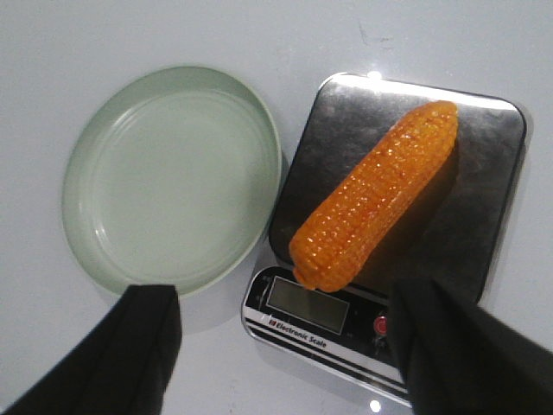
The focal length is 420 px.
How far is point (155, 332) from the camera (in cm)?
9.6
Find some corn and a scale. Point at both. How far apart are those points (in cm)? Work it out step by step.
Corn: pixel (331, 246), depth ≈ 23.8 cm
Scale: pixel (444, 239), depth ≈ 25.9 cm
Difference across the image ≈ 7.1 cm
Depth difference = 25.9 − 23.8 = 2.1 cm
Straight-line distance = √(difference across the image² + depth difference²) = √(7.1² + 2.1²) = 7.4 cm
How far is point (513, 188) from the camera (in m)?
0.260
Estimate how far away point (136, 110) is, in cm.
38.1
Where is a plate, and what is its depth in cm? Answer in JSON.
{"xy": [171, 183], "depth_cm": 35.8}
